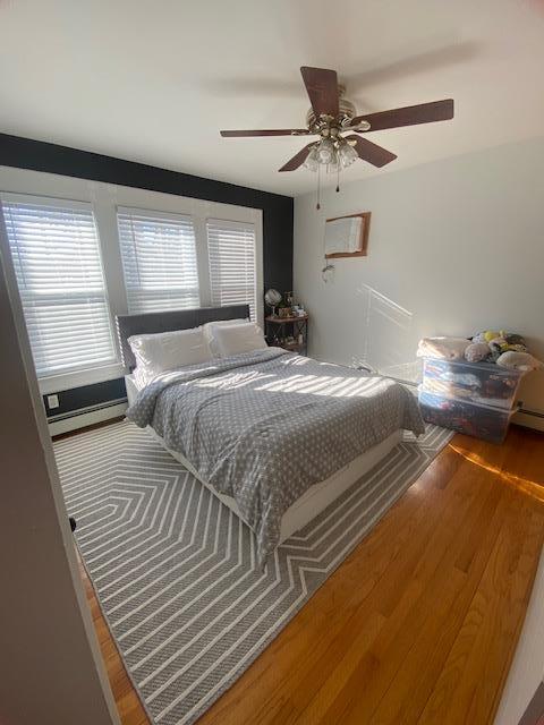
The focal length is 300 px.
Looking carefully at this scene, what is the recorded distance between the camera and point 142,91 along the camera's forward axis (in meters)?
1.69

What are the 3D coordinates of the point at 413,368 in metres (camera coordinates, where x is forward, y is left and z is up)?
(3.42, -1.60, -0.07)

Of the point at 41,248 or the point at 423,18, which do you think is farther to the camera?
the point at 41,248

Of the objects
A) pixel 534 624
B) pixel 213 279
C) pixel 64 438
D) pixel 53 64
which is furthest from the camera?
pixel 213 279

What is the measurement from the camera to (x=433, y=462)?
2338mm

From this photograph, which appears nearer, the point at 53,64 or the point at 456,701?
the point at 456,701

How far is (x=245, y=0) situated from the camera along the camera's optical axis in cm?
115

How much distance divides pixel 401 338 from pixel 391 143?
187 centimetres

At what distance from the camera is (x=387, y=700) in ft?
3.49

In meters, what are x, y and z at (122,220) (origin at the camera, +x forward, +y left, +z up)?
(2.82, 1.40, 1.33)

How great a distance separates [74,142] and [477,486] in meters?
3.96

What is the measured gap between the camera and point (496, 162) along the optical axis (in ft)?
8.38

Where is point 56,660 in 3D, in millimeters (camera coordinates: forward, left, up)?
(603, 433, -599)

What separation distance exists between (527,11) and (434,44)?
0.33m

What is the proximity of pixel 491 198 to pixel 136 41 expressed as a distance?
9.33 feet

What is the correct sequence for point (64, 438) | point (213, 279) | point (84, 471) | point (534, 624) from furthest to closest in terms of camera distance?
point (213, 279) > point (64, 438) > point (84, 471) > point (534, 624)

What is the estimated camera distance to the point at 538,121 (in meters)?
2.11

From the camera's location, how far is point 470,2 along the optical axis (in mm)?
1165

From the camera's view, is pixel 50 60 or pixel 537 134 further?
pixel 537 134

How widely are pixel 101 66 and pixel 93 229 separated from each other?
55.7 inches

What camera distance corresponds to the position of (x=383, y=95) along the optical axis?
5.84 ft

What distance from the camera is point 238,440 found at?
1639mm

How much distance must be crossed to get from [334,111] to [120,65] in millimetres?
1097
